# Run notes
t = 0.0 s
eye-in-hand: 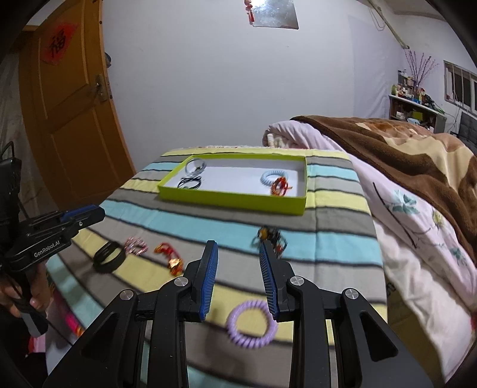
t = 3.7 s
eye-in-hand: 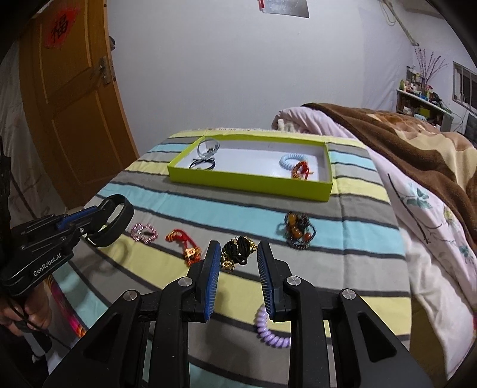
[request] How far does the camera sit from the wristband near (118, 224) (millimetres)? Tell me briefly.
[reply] 154 mm, roughly.
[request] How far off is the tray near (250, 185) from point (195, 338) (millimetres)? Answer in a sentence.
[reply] The distance is about 215 mm.
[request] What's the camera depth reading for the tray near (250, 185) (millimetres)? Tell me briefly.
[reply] Estimated at 274 mm.
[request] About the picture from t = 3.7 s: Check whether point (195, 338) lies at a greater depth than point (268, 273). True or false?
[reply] true
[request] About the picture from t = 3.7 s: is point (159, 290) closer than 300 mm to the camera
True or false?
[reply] true
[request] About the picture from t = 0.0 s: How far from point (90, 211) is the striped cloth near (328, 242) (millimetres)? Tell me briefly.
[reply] About 302 mm.
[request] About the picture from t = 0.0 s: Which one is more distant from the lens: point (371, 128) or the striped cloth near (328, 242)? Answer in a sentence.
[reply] Point (371, 128) is farther.
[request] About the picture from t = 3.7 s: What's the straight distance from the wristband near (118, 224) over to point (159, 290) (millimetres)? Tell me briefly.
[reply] 84 mm or so.
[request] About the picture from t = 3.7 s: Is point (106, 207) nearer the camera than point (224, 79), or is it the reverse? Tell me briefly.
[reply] point (106, 207)
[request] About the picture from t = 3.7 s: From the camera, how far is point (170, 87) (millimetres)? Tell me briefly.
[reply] Somewhere near 1060 mm.
